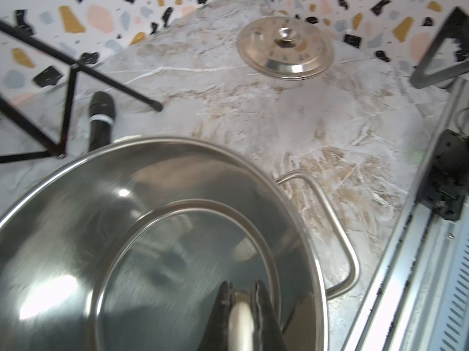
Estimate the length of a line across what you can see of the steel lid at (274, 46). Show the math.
Physical span ≈ 26.5 cm
Edges: (237, 41), (333, 55)
Apparent span = sqrt((333 - 237)^2 + (55 - 41)^2) = 97 px
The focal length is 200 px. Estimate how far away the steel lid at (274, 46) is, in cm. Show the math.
Depth = focal length * physical span / apparent span = 200 * 26.5 / 97 = 54.6 cm
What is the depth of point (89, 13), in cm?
46.4
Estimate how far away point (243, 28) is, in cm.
60.0
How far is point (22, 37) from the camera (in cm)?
25.0
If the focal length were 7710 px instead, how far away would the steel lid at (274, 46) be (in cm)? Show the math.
Depth = focal length * physical span / apparent span = 7710 * 26.5 / 97 = 2106.3 cm
